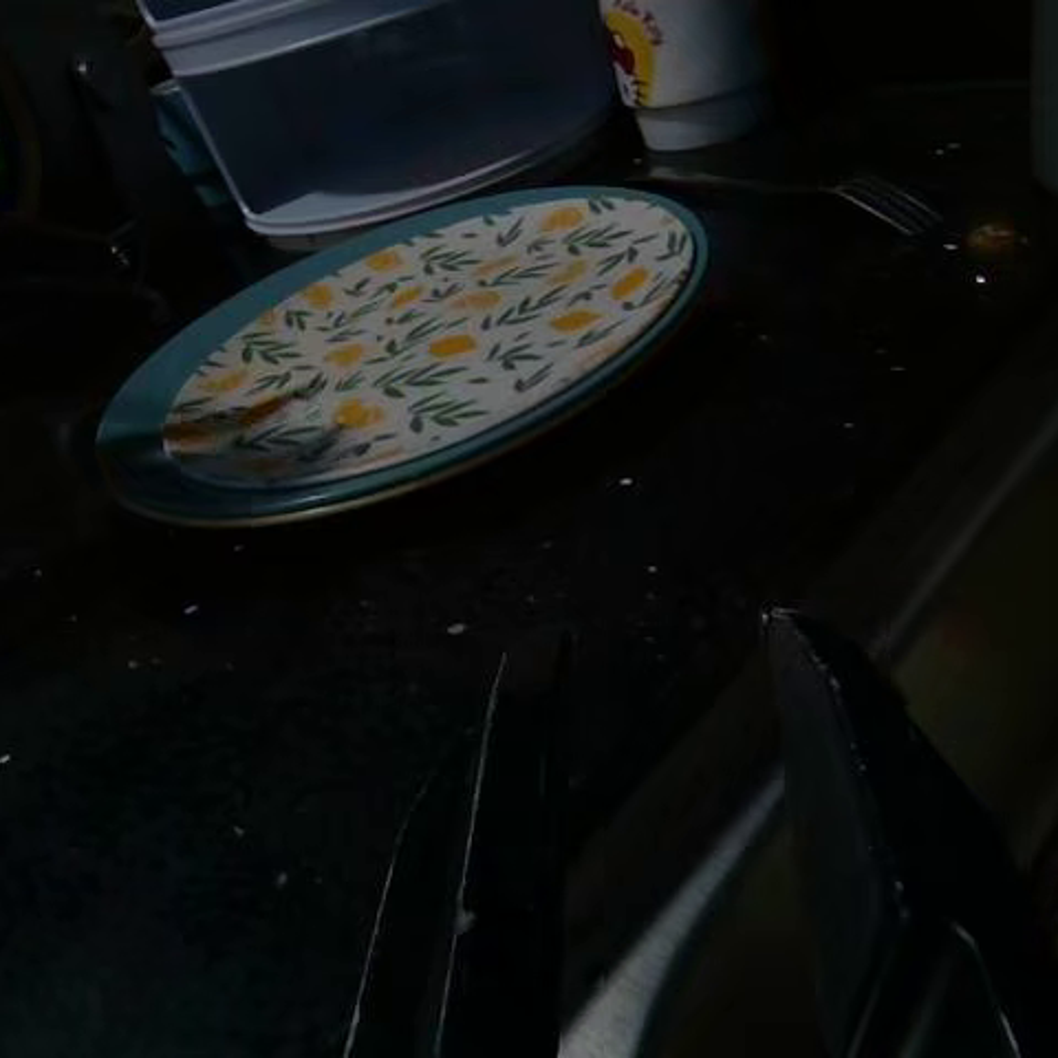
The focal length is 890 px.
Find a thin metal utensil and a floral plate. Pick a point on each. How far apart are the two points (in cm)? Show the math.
Thin metal utensil: pixel (871, 192), depth ≈ 35.1 cm
Floral plate: pixel (435, 340), depth ≈ 31.5 cm
Difference across the image ≈ 17.8 cm
Depth difference = 35.1 − 31.5 = 3.6 cm
Distance = √(difference across the image² + depth difference²) = √(17.8² + 3.6²) = 18.2 cm
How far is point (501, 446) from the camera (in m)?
0.235
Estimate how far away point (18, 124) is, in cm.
46.8
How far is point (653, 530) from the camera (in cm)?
22.1
